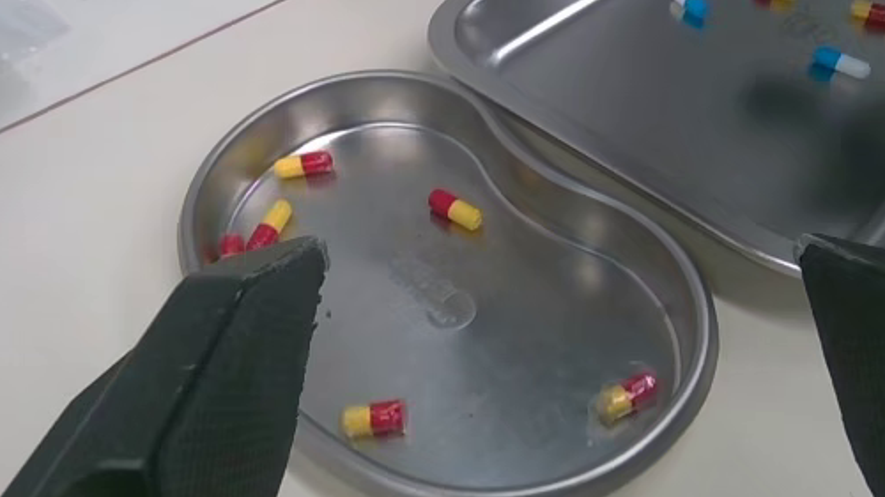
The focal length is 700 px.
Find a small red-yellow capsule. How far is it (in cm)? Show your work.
Position in the image: (381, 416)
Edges: (341, 422), (405, 416)
Apparent span = √((405 − 341)² + (422 − 416)²) = 64 px
Real span ≈ 1.7 cm
Distance from the camera = focal length × real span / apparent span = 700 × 1.7 / 64 = 18.6 cm
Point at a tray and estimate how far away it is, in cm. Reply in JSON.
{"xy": [498, 326], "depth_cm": 20.8}
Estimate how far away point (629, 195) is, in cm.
22.4
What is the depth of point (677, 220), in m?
0.223
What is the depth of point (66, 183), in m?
0.253
